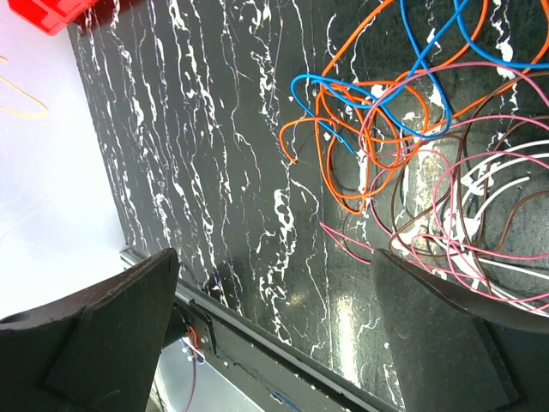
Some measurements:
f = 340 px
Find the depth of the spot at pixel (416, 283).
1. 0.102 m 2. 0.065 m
1
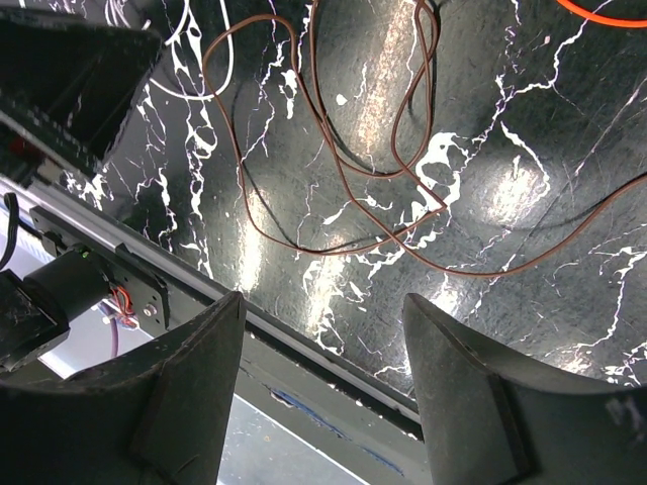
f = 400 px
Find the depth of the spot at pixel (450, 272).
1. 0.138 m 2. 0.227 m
2
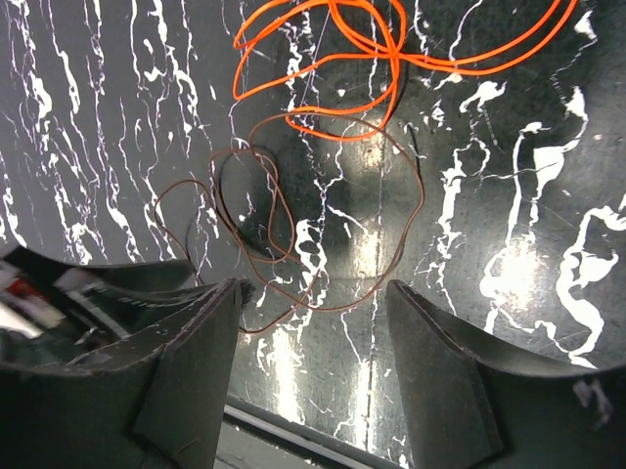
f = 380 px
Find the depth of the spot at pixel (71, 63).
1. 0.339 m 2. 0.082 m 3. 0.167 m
1
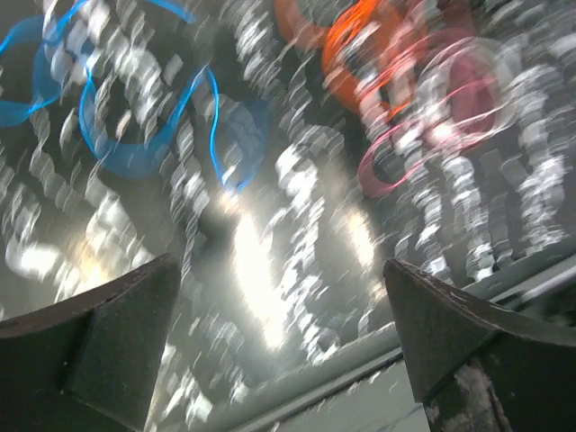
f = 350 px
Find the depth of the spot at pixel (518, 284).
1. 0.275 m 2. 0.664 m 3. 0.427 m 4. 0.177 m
3
